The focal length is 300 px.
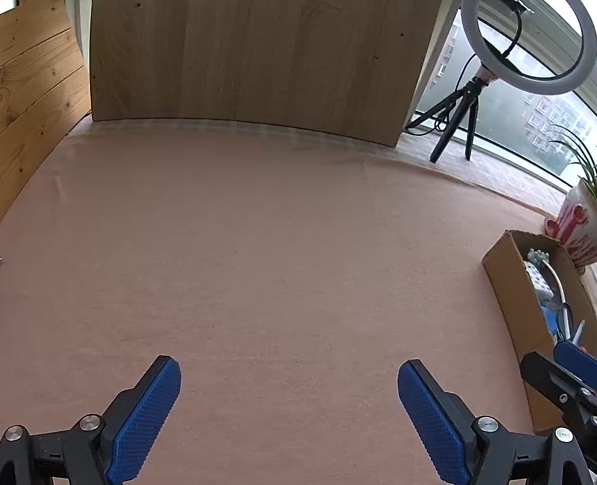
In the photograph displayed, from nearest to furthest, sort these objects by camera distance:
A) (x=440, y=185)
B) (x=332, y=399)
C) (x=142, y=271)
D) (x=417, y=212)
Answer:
1. (x=332, y=399)
2. (x=142, y=271)
3. (x=417, y=212)
4. (x=440, y=185)

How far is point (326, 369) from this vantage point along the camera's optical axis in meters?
0.242

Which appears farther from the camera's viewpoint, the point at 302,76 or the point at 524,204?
the point at 524,204

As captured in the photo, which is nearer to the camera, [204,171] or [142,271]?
[142,271]

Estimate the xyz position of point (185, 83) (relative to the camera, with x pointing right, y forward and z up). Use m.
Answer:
(-0.178, 0.418, 0.262)

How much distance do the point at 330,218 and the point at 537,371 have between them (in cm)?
27.5

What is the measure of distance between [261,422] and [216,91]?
46.1 cm

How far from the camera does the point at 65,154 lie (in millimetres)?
355

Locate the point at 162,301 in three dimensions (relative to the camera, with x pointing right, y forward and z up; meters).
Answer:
(-0.123, 0.250, -0.051)

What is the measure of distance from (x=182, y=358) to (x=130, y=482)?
0.380 feet

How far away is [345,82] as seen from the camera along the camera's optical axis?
44.3 cm

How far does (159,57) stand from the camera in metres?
0.382

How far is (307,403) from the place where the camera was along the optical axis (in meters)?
0.219

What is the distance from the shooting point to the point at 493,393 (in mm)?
249

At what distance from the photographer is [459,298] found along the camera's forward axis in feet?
1.060

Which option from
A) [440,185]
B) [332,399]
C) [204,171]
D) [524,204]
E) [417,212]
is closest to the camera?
[332,399]

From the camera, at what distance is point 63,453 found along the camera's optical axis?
4.4 cm

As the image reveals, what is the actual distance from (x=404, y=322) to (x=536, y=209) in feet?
1.770

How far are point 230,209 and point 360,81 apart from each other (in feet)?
1.011

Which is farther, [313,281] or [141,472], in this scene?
[313,281]

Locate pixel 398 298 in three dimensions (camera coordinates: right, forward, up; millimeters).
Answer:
(107, 304, -58)

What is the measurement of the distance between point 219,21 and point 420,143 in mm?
442

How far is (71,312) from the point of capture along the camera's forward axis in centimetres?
22.0
